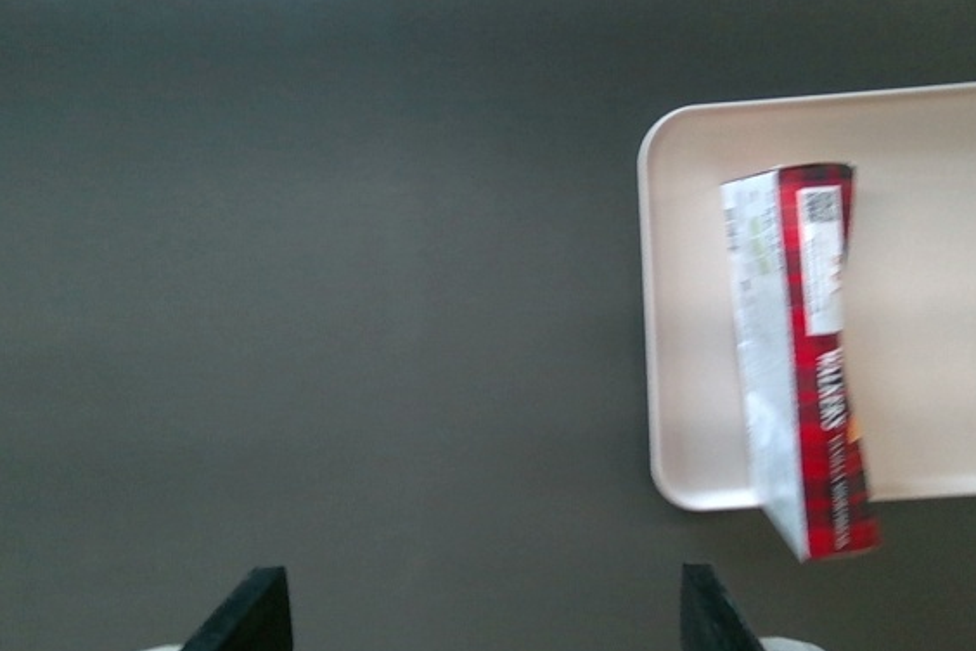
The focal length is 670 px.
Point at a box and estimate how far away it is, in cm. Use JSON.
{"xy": [821, 395], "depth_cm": 34.0}
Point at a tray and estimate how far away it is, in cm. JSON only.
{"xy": [656, 362], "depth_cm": 44.8}
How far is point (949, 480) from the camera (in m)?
0.453
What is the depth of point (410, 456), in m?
0.470
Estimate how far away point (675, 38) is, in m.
0.419
